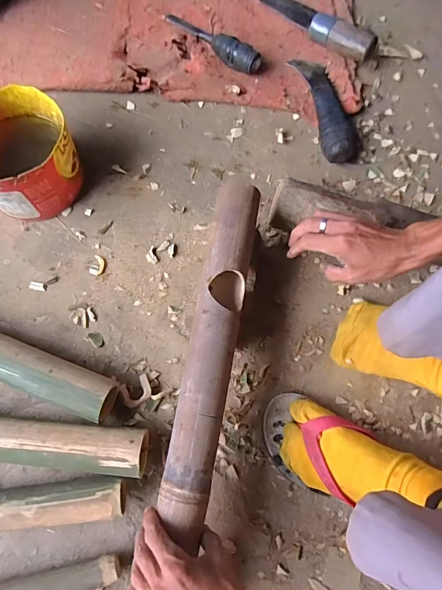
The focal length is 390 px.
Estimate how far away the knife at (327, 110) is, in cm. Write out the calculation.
Opposite edges: (309, 62), (347, 164)
Real span parallel to the image plane ≈ 17.3 cm
Span in the image = √((347 - 309)² + (164 - 62)²) = 109 px
Depth = focal length · real span / span in the image = 390 · 17.3 / 109 = 61.9 cm
